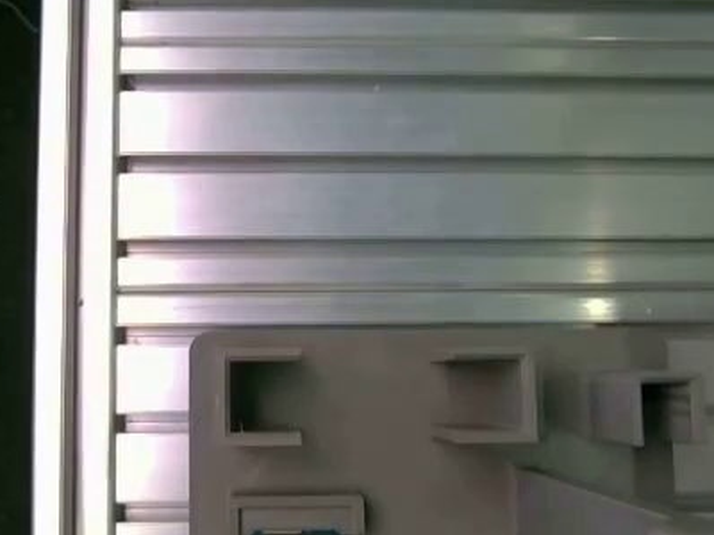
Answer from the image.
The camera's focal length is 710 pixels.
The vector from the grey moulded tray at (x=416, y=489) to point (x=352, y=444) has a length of 35 mm.
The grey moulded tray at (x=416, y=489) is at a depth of 314 mm.
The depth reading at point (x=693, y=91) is 369 mm.
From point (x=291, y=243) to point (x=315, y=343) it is 49 mm.
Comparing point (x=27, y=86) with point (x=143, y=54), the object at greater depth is point (x=27, y=86).
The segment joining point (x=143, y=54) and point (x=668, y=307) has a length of 276 mm.
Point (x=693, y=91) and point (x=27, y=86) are 1097 mm apart.
